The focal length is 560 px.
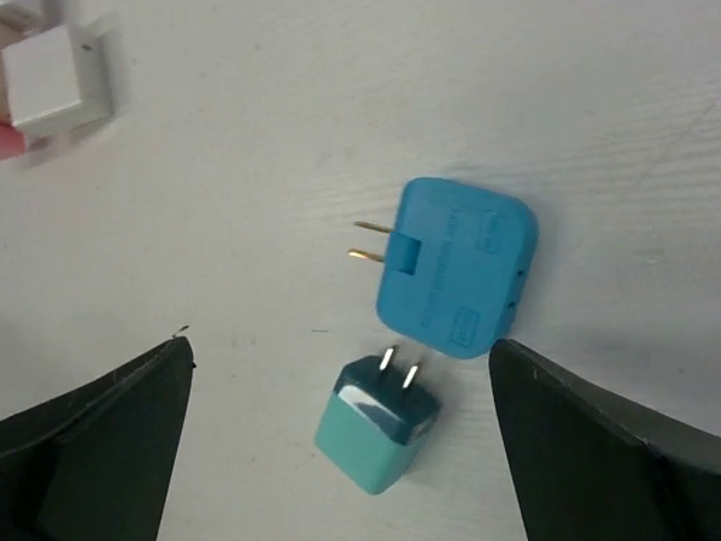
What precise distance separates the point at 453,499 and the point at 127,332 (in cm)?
24.4

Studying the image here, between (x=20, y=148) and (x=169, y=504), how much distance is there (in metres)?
0.27

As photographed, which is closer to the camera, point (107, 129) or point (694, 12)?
point (694, 12)

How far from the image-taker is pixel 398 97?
24.1 centimetres

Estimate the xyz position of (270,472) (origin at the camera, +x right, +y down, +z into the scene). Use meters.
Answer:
(-0.050, 0.111, 0.304)

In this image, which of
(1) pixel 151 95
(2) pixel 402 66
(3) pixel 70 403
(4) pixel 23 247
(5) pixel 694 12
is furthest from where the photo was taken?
(4) pixel 23 247

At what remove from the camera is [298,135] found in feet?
0.90

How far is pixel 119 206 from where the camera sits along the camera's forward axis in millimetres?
365

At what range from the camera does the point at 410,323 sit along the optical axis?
0.23 metres

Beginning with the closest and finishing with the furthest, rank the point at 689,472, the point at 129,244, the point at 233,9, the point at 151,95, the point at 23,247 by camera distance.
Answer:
the point at 689,472 < the point at 233,9 < the point at 151,95 < the point at 129,244 < the point at 23,247

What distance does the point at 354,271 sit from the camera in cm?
26.1

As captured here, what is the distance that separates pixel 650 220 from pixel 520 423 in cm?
10.3

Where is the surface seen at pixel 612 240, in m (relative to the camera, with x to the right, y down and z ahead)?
(0.088, -0.010, 0.198)

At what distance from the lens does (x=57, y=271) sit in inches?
16.51

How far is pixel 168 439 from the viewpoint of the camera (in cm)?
13.0

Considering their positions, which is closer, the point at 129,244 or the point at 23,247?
the point at 129,244

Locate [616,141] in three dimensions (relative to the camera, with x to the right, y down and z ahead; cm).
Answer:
(8.8, -4.4, 19.5)

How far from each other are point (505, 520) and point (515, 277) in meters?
0.10

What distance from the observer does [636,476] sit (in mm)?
76

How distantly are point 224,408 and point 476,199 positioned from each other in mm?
197

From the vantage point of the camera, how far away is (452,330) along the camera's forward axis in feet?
0.71

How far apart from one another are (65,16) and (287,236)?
252 mm
